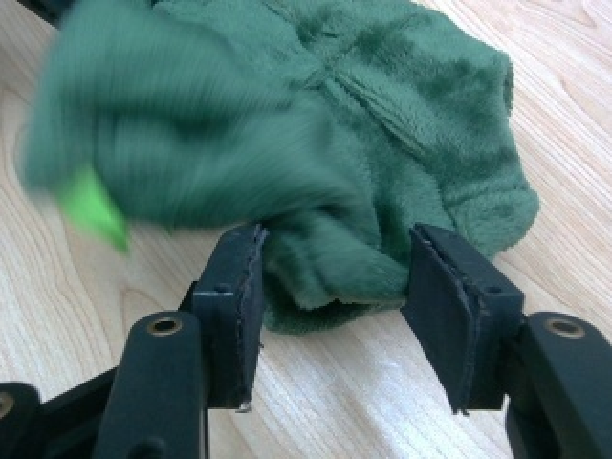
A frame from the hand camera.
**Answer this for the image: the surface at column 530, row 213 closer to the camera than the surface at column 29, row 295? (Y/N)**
Y

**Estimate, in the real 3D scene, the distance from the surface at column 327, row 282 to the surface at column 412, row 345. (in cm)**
Around 7.4cm, point to point.

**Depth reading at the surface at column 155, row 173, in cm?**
Its depth is about 9.7cm.

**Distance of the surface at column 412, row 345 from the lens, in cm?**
That's 15.0cm.

